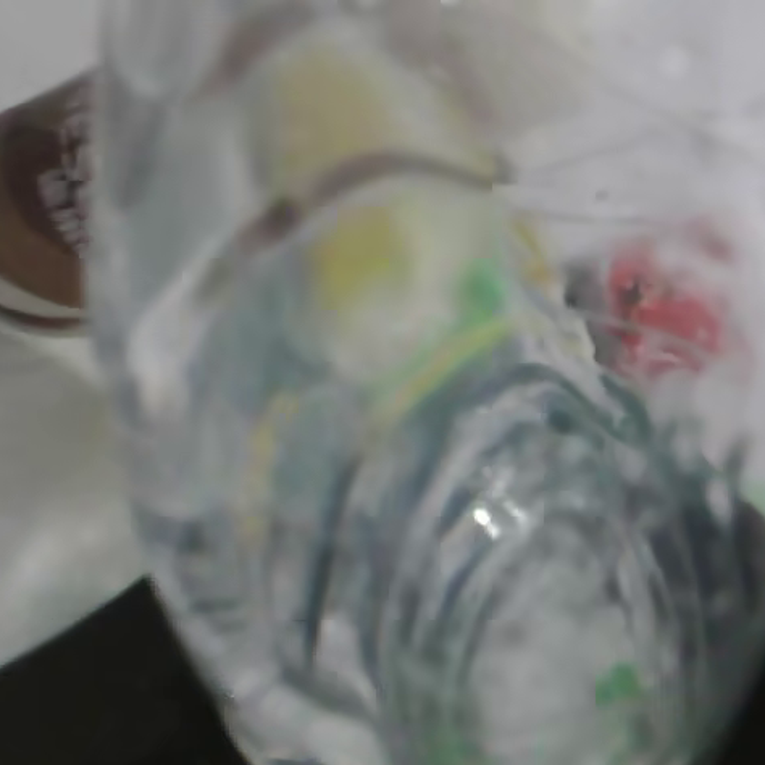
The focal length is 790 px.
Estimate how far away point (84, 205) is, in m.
0.17
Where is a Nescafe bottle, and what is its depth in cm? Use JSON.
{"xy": [31, 149], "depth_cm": 16.7}
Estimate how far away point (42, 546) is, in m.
0.20
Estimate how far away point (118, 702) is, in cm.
6.4
